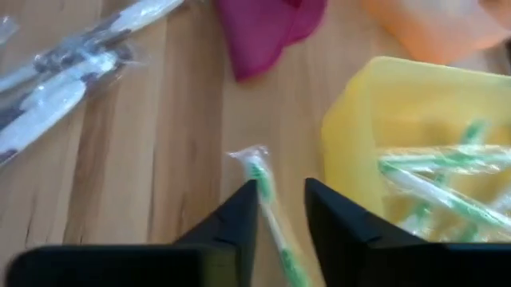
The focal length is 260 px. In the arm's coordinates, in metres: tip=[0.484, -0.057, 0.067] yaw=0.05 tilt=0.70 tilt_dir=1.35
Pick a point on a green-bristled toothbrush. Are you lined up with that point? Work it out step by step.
Green-bristled toothbrush: pixel (258, 171)
Spot straight below the gripper: (253, 201)
Offset right in the picture ≈ 0.000 m
Offset up in the picture ≈ 0.018 m
Picture right, in the arm's axes = (cos(yaw), sin(yaw)) = (cos(0.05), sin(0.05)) = (0.999, 0.050)
Picture up, in the arm's axes = (-sin(yaw), cos(yaw)) = (-0.050, 0.999)
Move = offset right × picture right + offset up × picture up = 0.000 × (0.999, 0.050) + 0.018 × (-0.050, 0.999) = (-0.001, 0.018) m
Target = tip + move = (0.484, -0.057) + (-0.001, 0.018) = (0.483, -0.039) m
Distance to move = √((-0.001)² + 0.018²) = 0.018 m
Lined up (within 0.02 m)? 0.018 < 0.02, so yes
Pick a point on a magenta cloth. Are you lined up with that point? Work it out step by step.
Magenta cloth: pixel (265, 24)
Spot straight below the gripper: (253, 201)
Offset right in the picture ≈ 0.004 m
Offset up in the picture ≈ 0.133 m
Picture right, in the arm's axes = (cos(yaw), sin(yaw)) = (cos(0.05), sin(0.05)) = (0.999, 0.050)
Picture up, in the arm's axes = (-sin(yaw), cos(yaw)) = (-0.050, 0.999)
Move = offset right × picture right + offset up × picture up = 0.004 × (0.999, 0.050) + 0.133 × (-0.050, 0.999) = (-0.003, 0.133) m
Target = tip + move = (0.484, -0.057) + (-0.003, 0.133) = (0.481, 0.076) m
Distance to move = √((-0.003)² + 0.133²) = 0.133 m
Lined up (within 0.02 m)? 0.133 ≥ 0.02, so no
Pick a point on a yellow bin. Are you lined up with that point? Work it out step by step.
Yellow bin: pixel (410, 103)
Spot straight below the gripper: (253, 201)
Offset right in the picture ≈ 0.117 m
Offset up in the picture ≈ 0.075 m
Picture right, in the arm's axes = (cos(yaw), sin(yaw)) = (cos(0.05), sin(0.05)) = (0.999, 0.050)
Picture up, in the arm's axes = (-sin(yaw), cos(yaw)) = (-0.050, 0.999)
Move = offset right × picture right + offset up × picture up = 0.117 × (0.999, 0.050) + 0.075 × (-0.050, 0.999) = (0.113, 0.081) m
Target = tip + move = (0.484, -0.057) + (0.113, 0.081) = (0.597, 0.024) m
Distance to move = √(0.113² + 0.081²) = 0.139 m
Lined up (within 0.02 m)? 0.139 ≥ 0.02, so no
